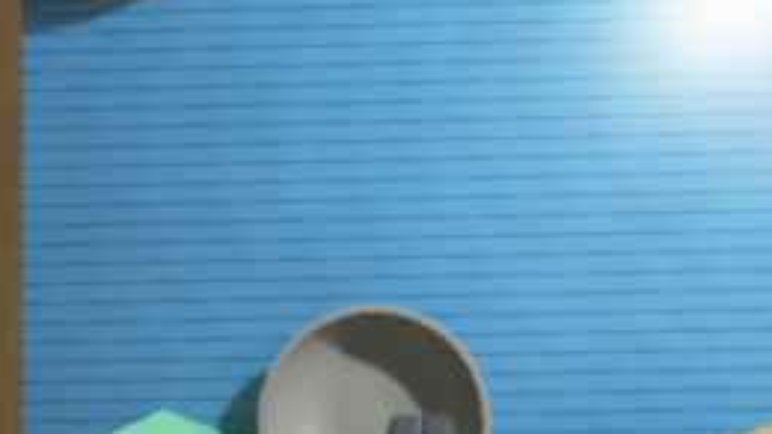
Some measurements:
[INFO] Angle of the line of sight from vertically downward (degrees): 7°
